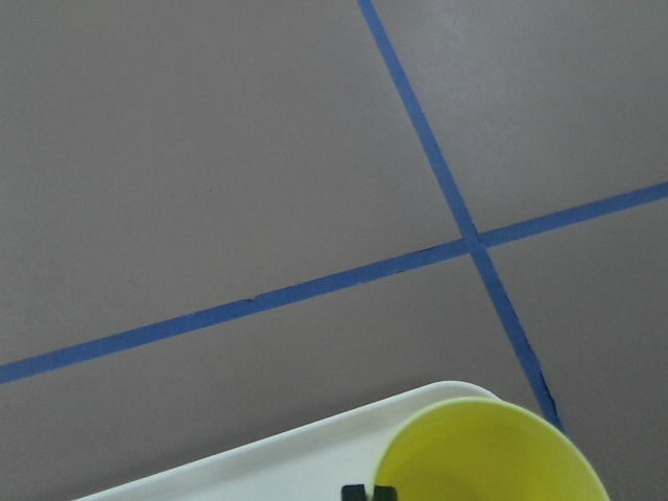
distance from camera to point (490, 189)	30.0 cm
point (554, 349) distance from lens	25.9 cm
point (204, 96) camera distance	33.0 cm
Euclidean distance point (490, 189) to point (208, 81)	20.3 cm
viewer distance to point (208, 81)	33.5 cm
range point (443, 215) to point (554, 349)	9.6 cm
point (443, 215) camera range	29.2 cm
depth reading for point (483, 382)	25.2 cm
